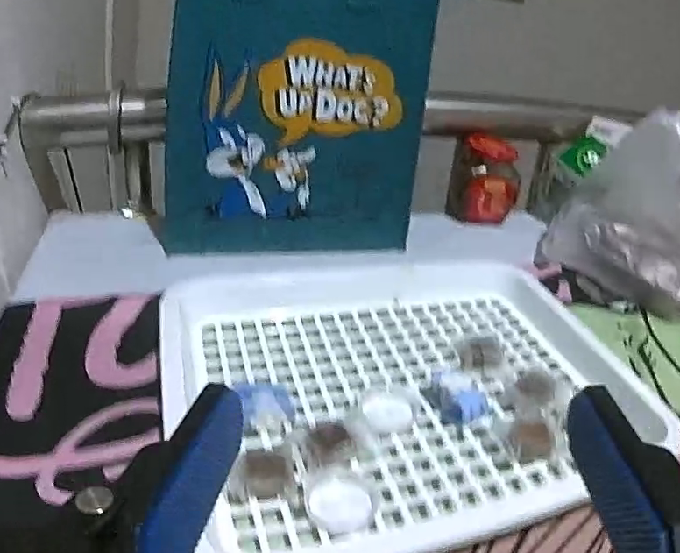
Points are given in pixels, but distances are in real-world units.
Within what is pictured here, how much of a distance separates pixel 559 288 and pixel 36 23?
67.5cm

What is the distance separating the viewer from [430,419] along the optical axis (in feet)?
1.14

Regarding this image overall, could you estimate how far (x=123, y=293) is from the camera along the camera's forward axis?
18.42 inches

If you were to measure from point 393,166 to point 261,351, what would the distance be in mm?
264

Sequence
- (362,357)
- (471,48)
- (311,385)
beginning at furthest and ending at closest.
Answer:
(471,48), (362,357), (311,385)

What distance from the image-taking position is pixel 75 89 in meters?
0.75

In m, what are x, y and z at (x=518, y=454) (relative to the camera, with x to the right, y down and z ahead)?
(0.107, 0.111, 0.307)

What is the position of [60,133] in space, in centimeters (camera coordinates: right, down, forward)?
(-32.2, -15.5, 53.8)

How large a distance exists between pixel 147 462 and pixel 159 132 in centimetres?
54.5

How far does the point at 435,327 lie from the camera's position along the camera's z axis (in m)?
0.44

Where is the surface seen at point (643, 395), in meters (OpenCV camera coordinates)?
(0.216, 0.089, 0.337)

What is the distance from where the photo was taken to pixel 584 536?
0.28m

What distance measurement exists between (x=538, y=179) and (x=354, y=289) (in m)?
0.41

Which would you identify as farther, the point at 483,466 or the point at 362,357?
the point at 362,357

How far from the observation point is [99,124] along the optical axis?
1.769 ft

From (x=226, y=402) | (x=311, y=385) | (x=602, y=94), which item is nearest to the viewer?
(x=226, y=402)

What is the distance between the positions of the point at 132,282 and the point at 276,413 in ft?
0.78

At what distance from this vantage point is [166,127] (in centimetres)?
47.9

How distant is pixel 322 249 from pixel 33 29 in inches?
17.23

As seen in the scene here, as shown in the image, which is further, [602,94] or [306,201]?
[602,94]

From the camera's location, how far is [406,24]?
492 mm

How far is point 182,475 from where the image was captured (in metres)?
0.09

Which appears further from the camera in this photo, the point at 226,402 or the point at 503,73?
the point at 503,73
